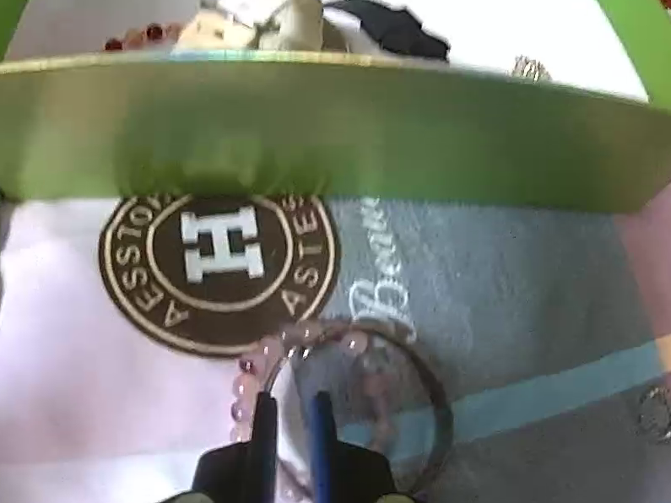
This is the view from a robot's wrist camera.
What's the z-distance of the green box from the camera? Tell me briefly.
About 0.140 meters from the camera.
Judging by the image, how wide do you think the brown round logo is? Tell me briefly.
Somewhere near 0.080 meters.
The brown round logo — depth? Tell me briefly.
Approximately 0.174 meters.
